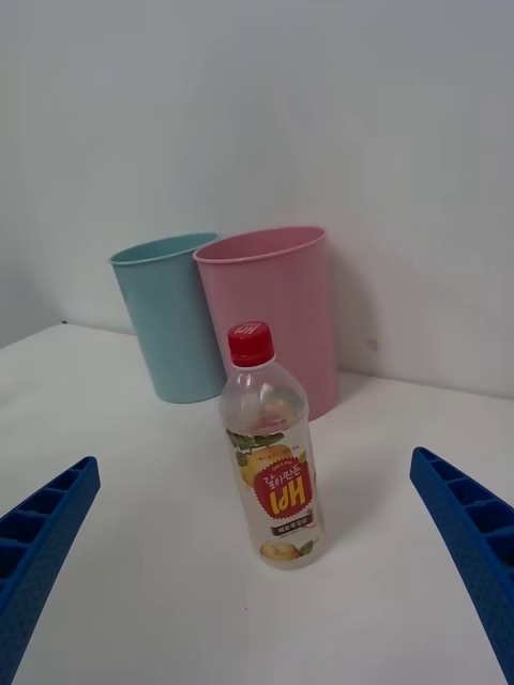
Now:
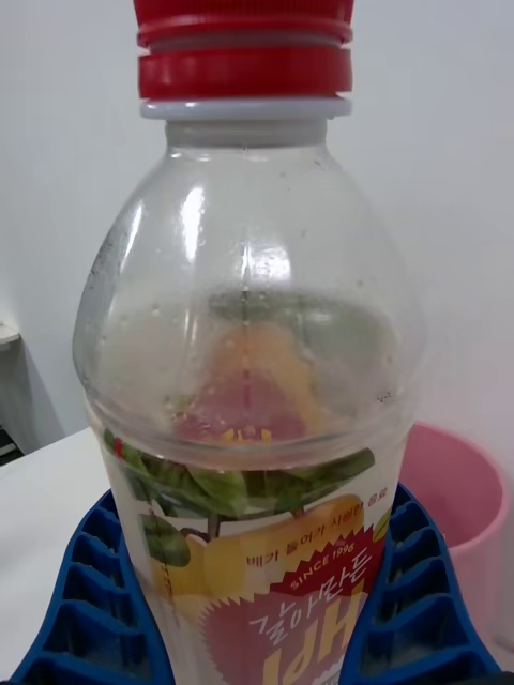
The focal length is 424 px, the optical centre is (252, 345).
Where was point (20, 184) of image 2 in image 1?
out of view
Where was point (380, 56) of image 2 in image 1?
out of view
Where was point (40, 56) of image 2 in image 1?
out of view
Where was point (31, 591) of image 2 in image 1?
[21, 414]
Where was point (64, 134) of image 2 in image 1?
out of view
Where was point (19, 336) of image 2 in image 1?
out of view
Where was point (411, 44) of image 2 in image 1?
out of view
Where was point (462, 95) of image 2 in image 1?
out of view
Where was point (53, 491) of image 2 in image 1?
[19, 369]
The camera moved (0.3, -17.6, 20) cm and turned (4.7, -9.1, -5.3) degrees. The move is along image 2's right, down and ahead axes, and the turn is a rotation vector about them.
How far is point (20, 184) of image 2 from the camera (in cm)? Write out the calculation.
Same point in image 1: out of view, so can't triangulate
Depth ≈ 90.3 cm
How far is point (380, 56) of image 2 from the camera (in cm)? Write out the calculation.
Same point in image 1: out of view, so can't triangulate
Depth ≈ 31.1 cm
